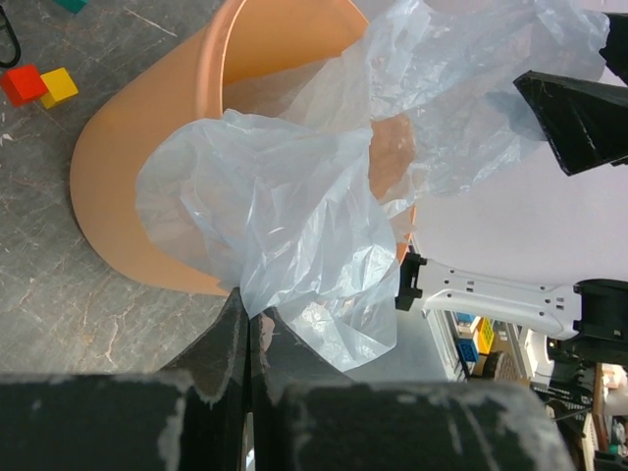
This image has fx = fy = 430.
The trash bag at (x=278, y=191) is fixed. To meet it, should the yellow block at (x=59, y=82) go farther from the camera or closer to the camera? Reply with one of those two words.
Answer: Closer.
Is the trash bag at (x=278, y=191) supposed to come closer to the camera or go farther from the camera to get to the red block at (x=21, y=82)?
Answer: Farther.
To reach the trash bag at (x=278, y=191), does the yellow block at (x=59, y=82) need to go left or right, judging by the image?
Answer: Right.
Does the red block at (x=21, y=82) measure less than 2 centimeters in width? Reply YES or NO.
Answer: NO.
Against the trash bag at (x=278, y=191), is the red block at (x=21, y=82) positioned right or left in this shot?
Answer: Left.
